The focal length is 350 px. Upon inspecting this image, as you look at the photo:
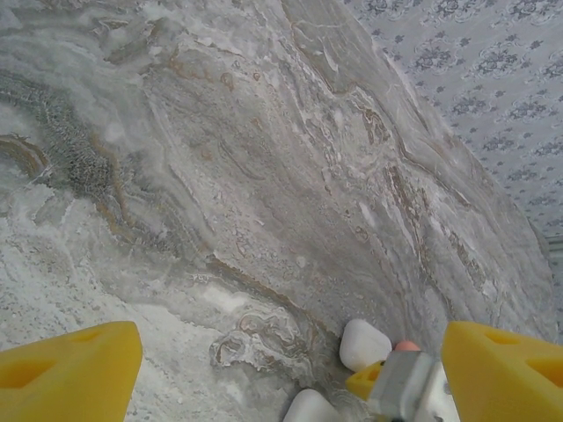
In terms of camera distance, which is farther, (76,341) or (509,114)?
(509,114)

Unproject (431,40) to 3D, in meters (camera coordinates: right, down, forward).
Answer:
(0.203, -0.239, 0.477)

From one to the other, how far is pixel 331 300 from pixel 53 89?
0.870 feet

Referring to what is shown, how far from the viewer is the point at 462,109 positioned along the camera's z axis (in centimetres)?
57.1

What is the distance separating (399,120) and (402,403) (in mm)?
384

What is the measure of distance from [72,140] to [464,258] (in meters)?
0.514

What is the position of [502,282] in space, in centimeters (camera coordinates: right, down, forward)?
(37.8, 12.4, 59.6)

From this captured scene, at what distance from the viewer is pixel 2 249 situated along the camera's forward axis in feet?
0.576

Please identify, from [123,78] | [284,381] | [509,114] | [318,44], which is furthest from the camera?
[509,114]

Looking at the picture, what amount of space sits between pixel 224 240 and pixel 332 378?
15.8 cm

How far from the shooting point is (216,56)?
0.289 meters

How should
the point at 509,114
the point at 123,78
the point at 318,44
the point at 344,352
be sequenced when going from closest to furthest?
the point at 123,78
the point at 344,352
the point at 318,44
the point at 509,114

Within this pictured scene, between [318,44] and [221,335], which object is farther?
[318,44]

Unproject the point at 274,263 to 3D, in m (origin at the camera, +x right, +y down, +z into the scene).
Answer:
(-0.010, 0.043, 0.286)

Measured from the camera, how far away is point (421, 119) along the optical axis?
51.6 cm

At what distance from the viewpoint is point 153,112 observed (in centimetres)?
24.4

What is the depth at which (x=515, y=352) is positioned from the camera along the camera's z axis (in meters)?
0.071

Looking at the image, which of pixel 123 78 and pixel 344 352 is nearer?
pixel 123 78

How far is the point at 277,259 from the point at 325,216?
74mm

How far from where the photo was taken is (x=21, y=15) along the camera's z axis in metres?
0.202

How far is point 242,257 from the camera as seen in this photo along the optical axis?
0.877 ft

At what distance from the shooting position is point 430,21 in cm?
45.4

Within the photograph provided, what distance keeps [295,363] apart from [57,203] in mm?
207
